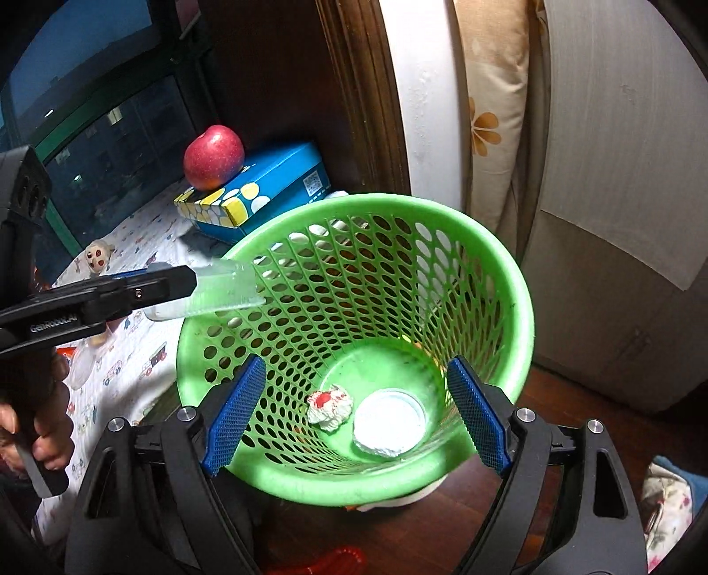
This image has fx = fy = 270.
If you measured from the camera, how much farther would the surface at (513,77) be than the surface at (297,446)? Roughly 3.8 inches.
Distance of the surface at (543,396) from the lens? The depth is 24.8 inches.
depth from camera for the surface at (478,382) About 3.5 inches from the camera.
Which is nearest the camera out of the surface at (494,426) and the surface at (439,414)? The surface at (494,426) is closer to the camera.
i need the depth for the surface at (336,503) Around 3.9 inches.
